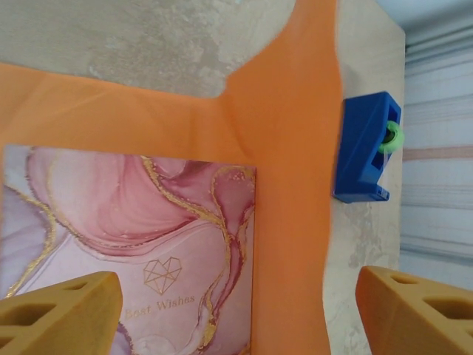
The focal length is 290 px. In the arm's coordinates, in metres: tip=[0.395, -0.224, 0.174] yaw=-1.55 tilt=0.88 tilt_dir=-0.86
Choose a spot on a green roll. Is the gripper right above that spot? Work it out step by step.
Green roll: pixel (393, 140)
Going straight down, the gripper lands at: (129, 244)
Gap right in the image ≈ 0.355 m
Gap up in the image ≈ 0.101 m
Image right, in the arm's axes = (cos(yaw), sin(yaw)) = (cos(-1.55), sin(-1.55)) = (0.021, -1.000)
Image up, in the arm's axes = (-sin(yaw), cos(yaw)) = (1.000, 0.021)
Move = gap right · image right + gap up · image up = 0.355 · (0.021, -1.000) + 0.101 · (1.000, 0.021) = (0.108, -0.353) m
Target = tip + move = (0.395, -0.224) + (0.108, -0.353) = (0.503, -0.577) m
Length of the move = √(0.108² + (-0.353)²) = 0.369 m
Lined up (within 0.02 m)? 0.369 ≥ 0.02, so no
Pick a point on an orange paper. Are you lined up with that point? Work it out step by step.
Orange paper: pixel (134, 121)
Going straight down, the gripper lands at: (129, 244)
Gap right in the image ≈ 0.029 m
Gap up in the image ≈ 0.084 m
Image right, in the arm's axes = (cos(yaw), sin(yaw)) = (cos(-1.55), sin(-1.55)) = (0.021, -1.000)
Image up, in the arm's axes = (-sin(yaw), cos(yaw)) = (1.000, 0.021)
Move = gap right · image right + gap up · image up = 0.029 · (0.021, -1.000) + 0.084 · (1.000, 0.021) = (0.085, -0.027) m
Target = tip + move = (0.395, -0.224) + (0.085, -0.027) = (0.480, -0.251) m
Length of the move = √(0.085² + (-0.027)²) = 0.089 m
Lined up (within 0.02 m)? 0.089 ≥ 0.02, so no
